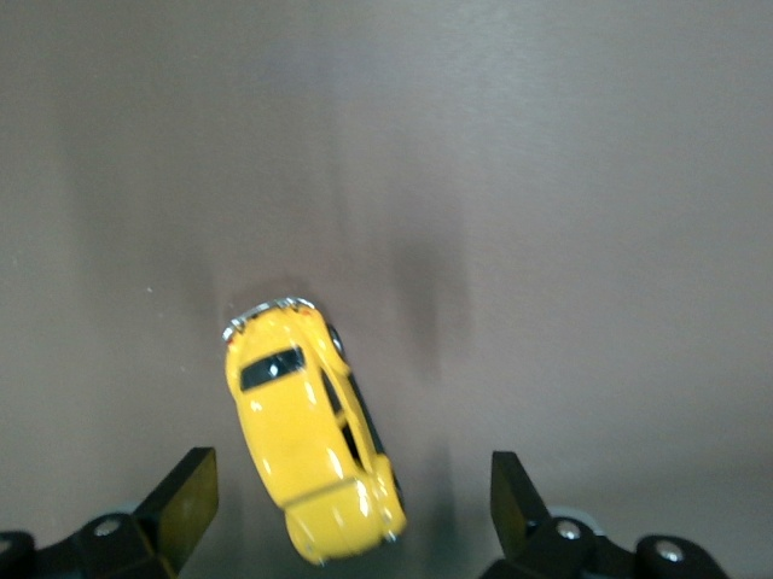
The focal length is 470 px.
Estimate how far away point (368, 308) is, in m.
0.202
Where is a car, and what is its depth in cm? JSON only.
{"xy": [323, 465], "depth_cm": 17.6}
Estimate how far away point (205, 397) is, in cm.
20.5
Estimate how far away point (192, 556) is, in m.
0.208
